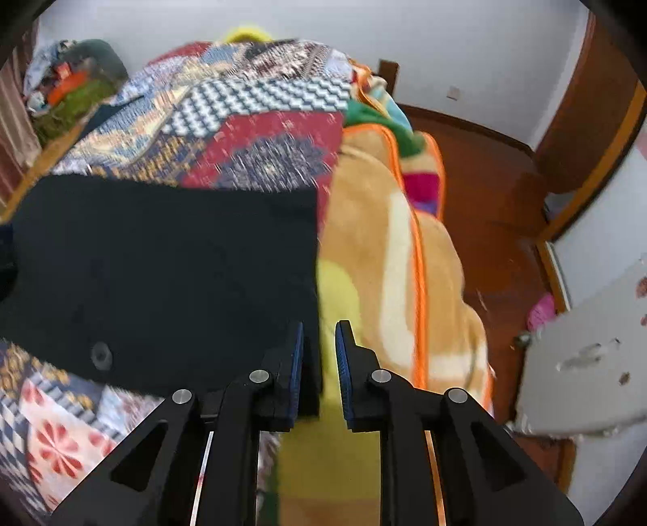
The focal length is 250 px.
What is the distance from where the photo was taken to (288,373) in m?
0.083

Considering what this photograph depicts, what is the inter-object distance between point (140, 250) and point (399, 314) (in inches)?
9.36

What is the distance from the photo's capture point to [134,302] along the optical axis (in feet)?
0.553

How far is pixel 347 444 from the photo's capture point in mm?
138

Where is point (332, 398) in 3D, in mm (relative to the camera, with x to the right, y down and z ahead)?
(11, 90, 157)

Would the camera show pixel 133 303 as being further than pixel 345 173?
No

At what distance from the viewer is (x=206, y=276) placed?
19.5 cm

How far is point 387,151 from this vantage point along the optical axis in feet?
0.867

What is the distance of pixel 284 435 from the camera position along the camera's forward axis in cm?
14.0

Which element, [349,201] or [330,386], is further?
[349,201]

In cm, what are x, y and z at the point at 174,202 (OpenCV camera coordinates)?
(-14.9, -6.9, 22.7)

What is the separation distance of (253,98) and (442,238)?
34.5 cm

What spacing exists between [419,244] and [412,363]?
11.1cm

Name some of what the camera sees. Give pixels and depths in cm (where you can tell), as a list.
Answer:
- wooden floor (485, 194): 104.4 cm
- white cabinet (586, 344)
- orange-trimmed blanket (388, 251): 21.6 cm

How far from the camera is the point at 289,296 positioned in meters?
0.198

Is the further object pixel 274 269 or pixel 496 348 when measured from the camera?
pixel 496 348

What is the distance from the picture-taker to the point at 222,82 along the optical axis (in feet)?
1.094

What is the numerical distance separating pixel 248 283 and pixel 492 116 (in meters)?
2.009
